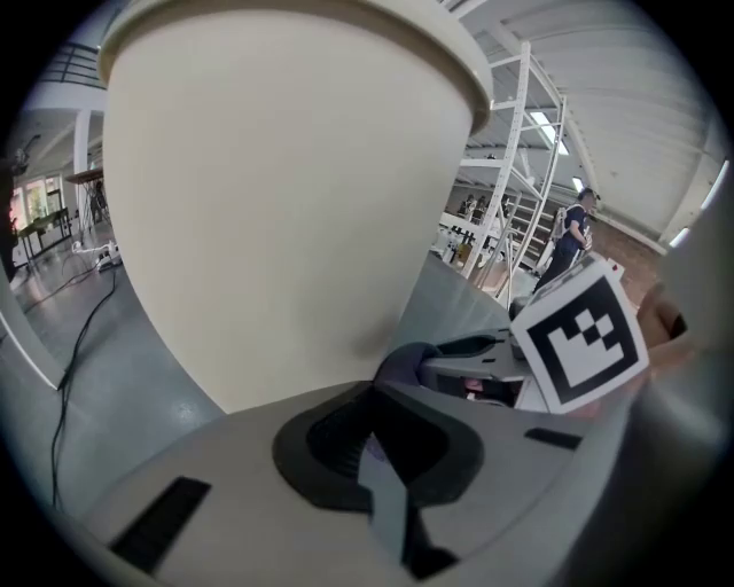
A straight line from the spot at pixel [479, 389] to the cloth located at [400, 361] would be 7.6 cm long.
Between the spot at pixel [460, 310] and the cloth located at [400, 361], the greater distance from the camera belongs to the spot at pixel [460, 310].
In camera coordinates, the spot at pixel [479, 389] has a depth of 11.5 cm.
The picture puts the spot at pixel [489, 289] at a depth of 130.5 cm.
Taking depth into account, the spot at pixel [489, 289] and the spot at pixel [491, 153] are 144.5 cm apart.
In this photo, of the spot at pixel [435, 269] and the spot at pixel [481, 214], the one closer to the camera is the spot at pixel [435, 269].
